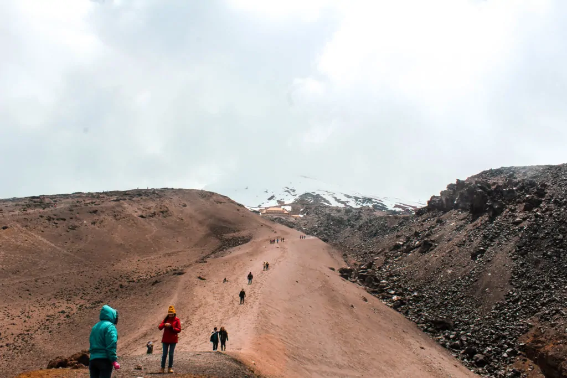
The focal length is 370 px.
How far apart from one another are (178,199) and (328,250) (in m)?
35.7

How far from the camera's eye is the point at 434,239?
147 feet

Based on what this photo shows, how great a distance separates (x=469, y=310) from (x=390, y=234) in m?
30.5

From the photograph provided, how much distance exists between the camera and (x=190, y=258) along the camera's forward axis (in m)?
53.1

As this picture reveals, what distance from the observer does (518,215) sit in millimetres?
38156

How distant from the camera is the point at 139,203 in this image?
226 feet

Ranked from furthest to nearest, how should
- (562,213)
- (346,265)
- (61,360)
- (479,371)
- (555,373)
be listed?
1. (346,265)
2. (562,213)
3. (479,371)
4. (555,373)
5. (61,360)

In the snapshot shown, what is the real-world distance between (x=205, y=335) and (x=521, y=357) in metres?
19.5

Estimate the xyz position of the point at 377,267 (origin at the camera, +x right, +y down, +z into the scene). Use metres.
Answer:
(11.88, 9.88, 47.00)

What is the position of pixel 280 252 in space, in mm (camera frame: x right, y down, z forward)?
(-399, 8344, 48656)

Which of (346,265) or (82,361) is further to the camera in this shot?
(346,265)

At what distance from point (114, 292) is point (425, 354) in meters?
26.5

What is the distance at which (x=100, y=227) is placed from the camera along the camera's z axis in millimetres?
54719

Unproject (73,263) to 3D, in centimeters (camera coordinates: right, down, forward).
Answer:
(-2437, 867, 4306)

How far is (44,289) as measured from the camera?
34.7 m

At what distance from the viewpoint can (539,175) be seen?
45125 millimetres

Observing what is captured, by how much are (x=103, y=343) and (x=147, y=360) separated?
597cm

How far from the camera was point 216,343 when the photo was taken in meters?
15.5

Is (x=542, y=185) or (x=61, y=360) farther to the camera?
(x=542, y=185)

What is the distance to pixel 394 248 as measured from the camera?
50188 millimetres

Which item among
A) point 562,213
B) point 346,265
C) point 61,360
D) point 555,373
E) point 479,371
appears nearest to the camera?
point 61,360

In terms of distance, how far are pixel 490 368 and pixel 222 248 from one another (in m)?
43.1
